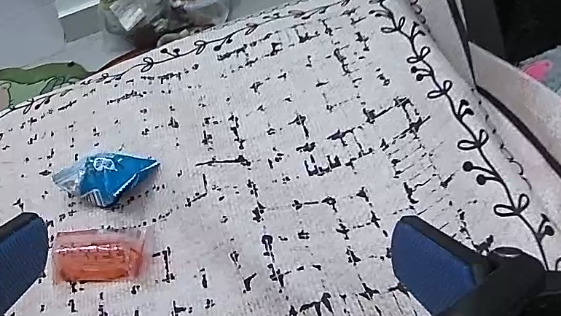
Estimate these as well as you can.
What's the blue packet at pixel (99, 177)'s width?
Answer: 3.1 cm
